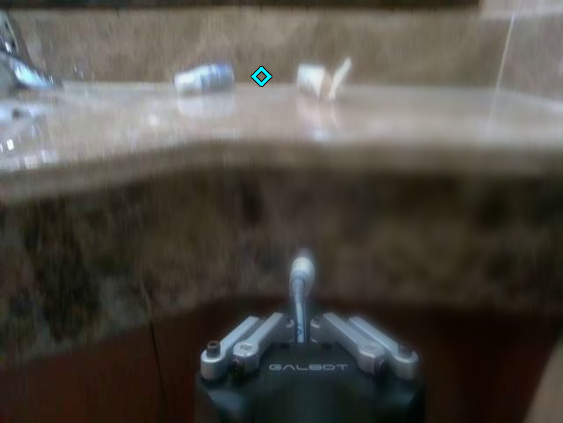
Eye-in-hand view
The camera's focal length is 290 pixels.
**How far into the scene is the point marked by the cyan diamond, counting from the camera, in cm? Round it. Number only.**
62

